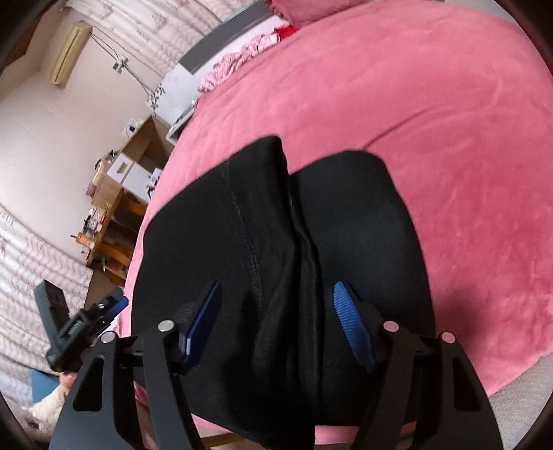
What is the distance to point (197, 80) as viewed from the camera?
1362 millimetres

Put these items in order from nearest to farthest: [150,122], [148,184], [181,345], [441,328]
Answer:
[181,345] → [441,328] → [148,184] → [150,122]

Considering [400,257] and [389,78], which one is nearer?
[400,257]

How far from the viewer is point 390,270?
4.40 inches

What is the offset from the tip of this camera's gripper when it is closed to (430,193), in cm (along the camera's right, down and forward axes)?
(12.4, -6.7, 0.8)

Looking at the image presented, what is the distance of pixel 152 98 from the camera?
1.43m

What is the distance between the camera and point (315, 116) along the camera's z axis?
10.73 inches

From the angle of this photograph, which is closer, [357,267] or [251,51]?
[357,267]

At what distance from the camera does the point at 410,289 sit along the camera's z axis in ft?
0.33

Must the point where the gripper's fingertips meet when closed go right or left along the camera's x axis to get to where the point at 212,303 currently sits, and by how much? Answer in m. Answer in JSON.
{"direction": "left", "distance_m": 0.034}

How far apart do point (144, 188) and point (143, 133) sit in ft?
2.62

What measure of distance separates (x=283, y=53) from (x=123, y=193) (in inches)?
55.37

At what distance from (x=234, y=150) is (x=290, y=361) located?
1.174ft

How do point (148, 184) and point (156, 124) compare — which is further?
point (156, 124)

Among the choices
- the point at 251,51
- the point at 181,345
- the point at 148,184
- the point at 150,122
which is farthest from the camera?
the point at 150,122

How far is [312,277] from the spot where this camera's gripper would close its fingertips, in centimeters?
2.4

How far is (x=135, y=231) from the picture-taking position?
1.55m

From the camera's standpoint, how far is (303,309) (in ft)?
0.42

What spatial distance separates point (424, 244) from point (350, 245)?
5.9 centimetres

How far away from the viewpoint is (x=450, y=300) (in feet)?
0.31

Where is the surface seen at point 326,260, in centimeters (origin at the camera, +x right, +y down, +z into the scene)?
(3.3, 1.9, 13.9)

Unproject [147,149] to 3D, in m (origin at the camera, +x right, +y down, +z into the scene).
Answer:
(-1.473, -0.938, 1.948)

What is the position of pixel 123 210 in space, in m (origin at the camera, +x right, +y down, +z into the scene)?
(-1.211, -0.166, 1.337)

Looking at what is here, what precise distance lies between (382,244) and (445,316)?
0.07 metres

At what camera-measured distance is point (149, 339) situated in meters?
0.06

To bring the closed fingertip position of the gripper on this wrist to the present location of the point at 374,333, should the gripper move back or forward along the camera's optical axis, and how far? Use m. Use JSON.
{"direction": "back", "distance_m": 0.061}

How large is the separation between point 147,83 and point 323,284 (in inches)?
89.70
